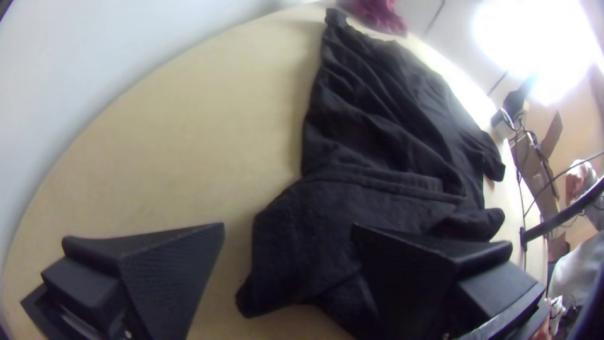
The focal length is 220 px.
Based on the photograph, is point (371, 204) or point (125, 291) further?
point (371, 204)

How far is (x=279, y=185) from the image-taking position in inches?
7.44

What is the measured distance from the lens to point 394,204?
0.177m

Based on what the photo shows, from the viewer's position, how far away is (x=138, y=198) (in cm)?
15.5

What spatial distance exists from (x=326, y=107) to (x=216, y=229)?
17.9cm

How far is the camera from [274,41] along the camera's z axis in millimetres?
308

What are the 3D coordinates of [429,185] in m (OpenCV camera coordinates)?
(0.158, 0.012, 0.203)

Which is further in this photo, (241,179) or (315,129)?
(315,129)

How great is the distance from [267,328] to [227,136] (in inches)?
6.78

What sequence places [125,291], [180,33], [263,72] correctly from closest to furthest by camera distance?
[125,291] → [263,72] → [180,33]

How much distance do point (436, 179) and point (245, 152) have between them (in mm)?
219

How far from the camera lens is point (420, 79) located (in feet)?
1.085

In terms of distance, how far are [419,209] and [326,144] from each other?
115 millimetres

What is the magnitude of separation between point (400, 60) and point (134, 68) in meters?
0.502

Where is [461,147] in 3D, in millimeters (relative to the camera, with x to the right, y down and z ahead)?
(303, -46, 285)

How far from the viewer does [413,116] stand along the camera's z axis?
25.2cm

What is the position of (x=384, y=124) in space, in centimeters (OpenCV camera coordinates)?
(11.4, -5.9, 23.3)

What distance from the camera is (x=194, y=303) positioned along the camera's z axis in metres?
0.074

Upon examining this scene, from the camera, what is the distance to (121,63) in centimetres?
25.5

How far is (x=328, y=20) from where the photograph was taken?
0.341 metres

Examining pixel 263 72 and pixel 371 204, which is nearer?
pixel 371 204

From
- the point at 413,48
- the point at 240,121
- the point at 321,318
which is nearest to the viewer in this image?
the point at 321,318

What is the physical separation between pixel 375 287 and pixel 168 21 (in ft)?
1.543
